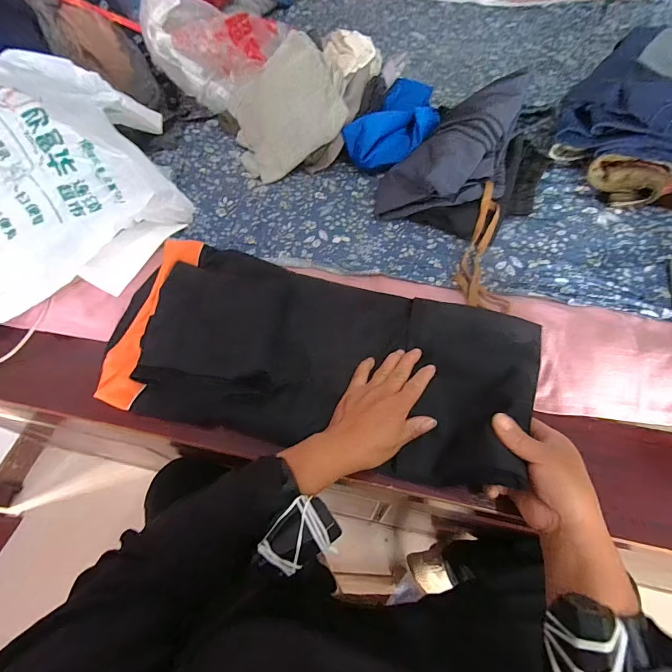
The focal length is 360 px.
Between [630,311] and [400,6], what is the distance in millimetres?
1114

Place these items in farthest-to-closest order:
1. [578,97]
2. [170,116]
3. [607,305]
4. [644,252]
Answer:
[170,116] → [578,97] → [644,252] → [607,305]

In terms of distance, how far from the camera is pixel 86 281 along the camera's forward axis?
1.620ft

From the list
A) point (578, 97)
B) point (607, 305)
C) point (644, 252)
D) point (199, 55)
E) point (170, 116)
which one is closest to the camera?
point (607, 305)

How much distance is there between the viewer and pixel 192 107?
78.1 centimetres

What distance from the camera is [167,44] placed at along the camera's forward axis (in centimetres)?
60.6

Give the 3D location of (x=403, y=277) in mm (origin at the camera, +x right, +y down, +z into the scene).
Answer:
(93, -81, 495)

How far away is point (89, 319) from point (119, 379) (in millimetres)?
114

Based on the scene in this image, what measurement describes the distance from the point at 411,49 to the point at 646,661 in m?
1.173

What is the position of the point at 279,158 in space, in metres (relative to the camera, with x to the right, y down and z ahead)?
(-0.099, -0.312, 0.631)

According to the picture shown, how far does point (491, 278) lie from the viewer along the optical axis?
1.629ft

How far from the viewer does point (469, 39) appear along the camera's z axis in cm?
92.7

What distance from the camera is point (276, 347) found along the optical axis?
42.8 cm

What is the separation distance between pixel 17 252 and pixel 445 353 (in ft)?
1.779

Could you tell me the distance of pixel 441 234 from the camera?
0.550m

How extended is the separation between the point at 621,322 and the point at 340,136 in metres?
0.501

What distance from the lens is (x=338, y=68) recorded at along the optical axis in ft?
1.943

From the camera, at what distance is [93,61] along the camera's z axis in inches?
24.29

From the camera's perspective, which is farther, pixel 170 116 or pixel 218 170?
pixel 170 116

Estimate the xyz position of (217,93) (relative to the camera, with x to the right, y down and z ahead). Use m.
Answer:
(-0.240, -0.491, 0.727)

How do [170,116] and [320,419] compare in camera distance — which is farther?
[170,116]

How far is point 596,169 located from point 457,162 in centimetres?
24.5

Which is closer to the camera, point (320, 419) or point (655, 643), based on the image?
point (655, 643)
